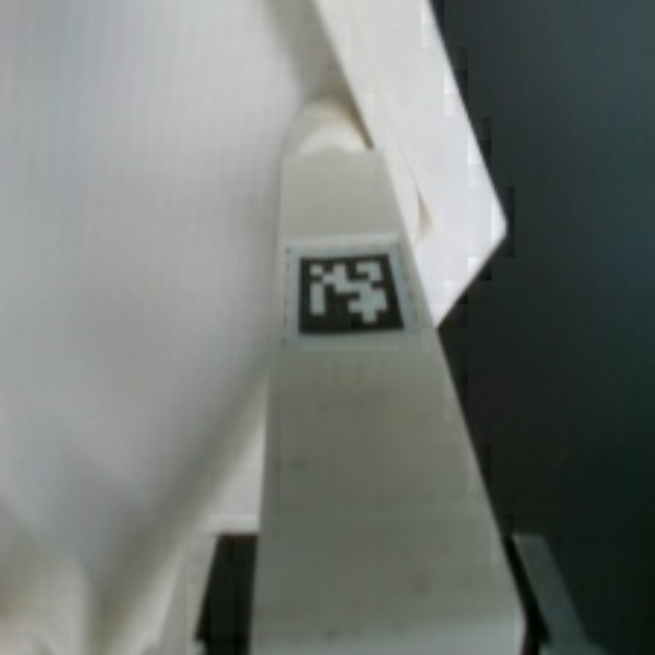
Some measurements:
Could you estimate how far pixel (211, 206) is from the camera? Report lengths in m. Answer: about 0.178 metres
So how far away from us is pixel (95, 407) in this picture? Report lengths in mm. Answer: about 192 millimetres
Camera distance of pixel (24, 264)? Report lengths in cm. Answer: about 17.5 centimetres
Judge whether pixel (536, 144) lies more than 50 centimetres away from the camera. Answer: nope
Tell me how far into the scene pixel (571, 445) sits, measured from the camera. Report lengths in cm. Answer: about 23.2 centimetres
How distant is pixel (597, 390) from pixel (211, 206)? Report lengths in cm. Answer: about 18.7 centimetres
